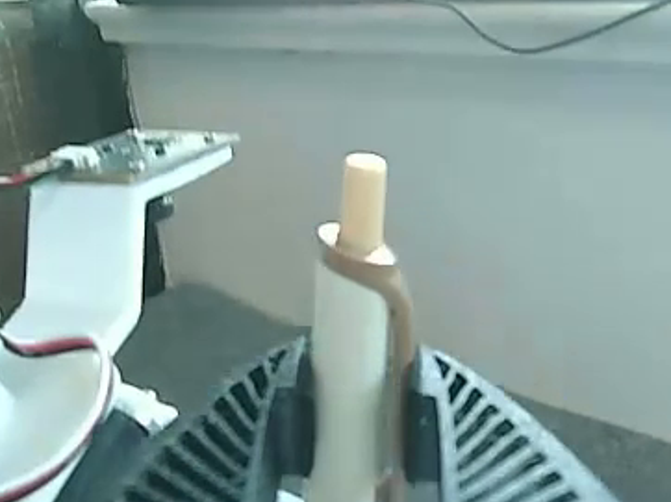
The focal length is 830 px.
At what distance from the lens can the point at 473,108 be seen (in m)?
0.516

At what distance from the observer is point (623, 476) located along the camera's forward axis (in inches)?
19.07

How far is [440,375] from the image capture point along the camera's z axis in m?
0.120

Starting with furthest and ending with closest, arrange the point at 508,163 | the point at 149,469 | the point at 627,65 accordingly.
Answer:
the point at 508,163
the point at 627,65
the point at 149,469

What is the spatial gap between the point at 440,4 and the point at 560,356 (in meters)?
0.238

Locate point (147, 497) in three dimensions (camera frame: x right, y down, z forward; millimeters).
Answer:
(-20, 27, 96)

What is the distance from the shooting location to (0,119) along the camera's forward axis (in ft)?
2.429

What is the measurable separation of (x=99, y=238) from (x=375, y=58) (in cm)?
36.3

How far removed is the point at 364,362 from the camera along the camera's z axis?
0.383 ft

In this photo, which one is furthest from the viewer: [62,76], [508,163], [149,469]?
[62,76]

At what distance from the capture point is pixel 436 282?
591 millimetres

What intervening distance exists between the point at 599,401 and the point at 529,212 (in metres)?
0.131

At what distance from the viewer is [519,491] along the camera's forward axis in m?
0.095

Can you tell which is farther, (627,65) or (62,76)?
(62,76)

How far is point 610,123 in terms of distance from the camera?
457 millimetres

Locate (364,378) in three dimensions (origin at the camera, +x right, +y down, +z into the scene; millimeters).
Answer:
(4, 18, 118)

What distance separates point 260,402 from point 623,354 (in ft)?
1.433

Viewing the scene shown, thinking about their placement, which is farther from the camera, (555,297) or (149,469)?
(555,297)

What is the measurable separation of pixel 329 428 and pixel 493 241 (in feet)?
1.435

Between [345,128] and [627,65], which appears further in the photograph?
[345,128]

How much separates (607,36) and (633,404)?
0.234 meters

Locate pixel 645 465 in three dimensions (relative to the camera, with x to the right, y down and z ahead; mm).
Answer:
(184, 127, 490)

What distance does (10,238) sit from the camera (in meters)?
0.762
